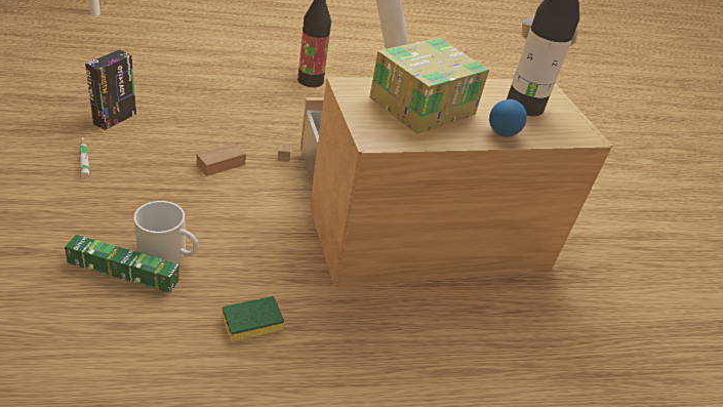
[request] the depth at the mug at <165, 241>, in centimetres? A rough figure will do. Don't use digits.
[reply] One hundred seventeen centimetres
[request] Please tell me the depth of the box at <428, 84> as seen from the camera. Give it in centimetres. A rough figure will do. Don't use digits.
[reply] One hundred six centimetres
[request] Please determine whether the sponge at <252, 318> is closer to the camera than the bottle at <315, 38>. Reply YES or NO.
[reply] YES
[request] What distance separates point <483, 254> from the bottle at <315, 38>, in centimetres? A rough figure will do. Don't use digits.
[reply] Seventy-nine centimetres
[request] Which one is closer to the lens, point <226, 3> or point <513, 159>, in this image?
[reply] Point <513, 159>
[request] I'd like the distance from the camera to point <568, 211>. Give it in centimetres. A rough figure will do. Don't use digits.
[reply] One hundred twenty-seven centimetres
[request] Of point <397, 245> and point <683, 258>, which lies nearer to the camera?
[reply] Point <397, 245>
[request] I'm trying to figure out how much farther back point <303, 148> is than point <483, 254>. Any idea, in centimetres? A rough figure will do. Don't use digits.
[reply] Twenty-five centimetres
